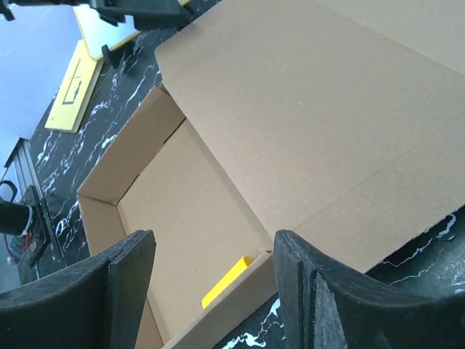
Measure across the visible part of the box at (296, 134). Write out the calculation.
Physical size ≈ 37.6 cm
Edges: (91, 249), (431, 59)
Size in pixels = √((431 − 91)² + (249 − 59)²) = 389 px
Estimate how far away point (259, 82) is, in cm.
30.4
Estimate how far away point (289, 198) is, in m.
0.234
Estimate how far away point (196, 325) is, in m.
0.247
